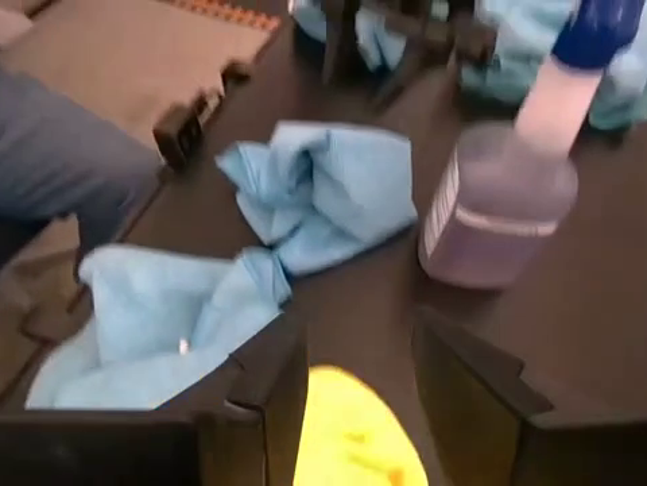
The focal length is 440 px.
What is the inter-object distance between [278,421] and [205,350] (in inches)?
9.30

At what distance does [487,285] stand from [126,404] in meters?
0.313

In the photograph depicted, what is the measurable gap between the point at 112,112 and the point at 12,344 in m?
1.017

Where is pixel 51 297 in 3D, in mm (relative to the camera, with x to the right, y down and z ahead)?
(-757, 152, 1209)

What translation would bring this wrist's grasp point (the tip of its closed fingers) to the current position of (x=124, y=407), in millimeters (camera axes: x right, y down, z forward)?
(-130, 80, 152)

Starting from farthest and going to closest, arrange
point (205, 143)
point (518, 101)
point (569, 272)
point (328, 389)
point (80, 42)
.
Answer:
1. point (80, 42)
2. point (518, 101)
3. point (205, 143)
4. point (569, 272)
5. point (328, 389)

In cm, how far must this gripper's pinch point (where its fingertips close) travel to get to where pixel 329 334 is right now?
27.7

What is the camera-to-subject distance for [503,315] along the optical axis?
39.9cm

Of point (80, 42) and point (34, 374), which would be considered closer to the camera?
point (34, 374)

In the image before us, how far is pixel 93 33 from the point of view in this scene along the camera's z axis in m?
2.057

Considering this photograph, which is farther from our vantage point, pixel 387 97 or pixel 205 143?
pixel 205 143

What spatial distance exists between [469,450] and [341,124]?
48.4cm

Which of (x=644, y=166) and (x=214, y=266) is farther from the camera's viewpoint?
(x=644, y=166)

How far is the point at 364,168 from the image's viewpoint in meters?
0.382

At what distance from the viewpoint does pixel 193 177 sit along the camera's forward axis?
0.466 m

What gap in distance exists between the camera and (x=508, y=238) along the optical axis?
33.6 centimetres

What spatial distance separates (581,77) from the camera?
0.801 feet

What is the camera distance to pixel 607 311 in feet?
1.337

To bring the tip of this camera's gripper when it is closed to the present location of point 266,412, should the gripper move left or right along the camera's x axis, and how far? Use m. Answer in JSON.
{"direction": "left", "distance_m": 0.018}

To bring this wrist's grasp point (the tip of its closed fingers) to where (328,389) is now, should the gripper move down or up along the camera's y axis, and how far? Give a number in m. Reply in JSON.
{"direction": "down", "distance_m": 0.069}

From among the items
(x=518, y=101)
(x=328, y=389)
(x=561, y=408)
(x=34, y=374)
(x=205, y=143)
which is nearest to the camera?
(x=561, y=408)

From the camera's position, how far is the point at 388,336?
38.2cm

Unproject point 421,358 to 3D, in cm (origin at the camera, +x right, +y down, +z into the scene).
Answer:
(2.2, 2.6, 9.8)

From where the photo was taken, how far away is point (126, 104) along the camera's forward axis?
179.1 cm

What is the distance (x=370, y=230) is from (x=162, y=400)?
0.233 meters

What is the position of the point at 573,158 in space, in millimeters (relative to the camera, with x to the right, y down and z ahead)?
(296, -100, 515)

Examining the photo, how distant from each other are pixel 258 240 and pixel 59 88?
186.5cm
